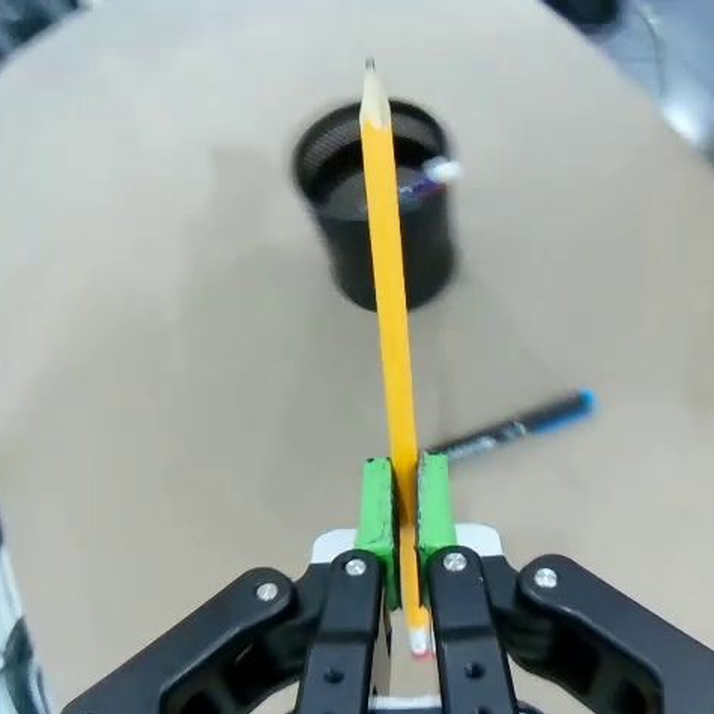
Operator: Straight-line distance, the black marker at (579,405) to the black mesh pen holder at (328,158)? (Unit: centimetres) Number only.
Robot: 19.6
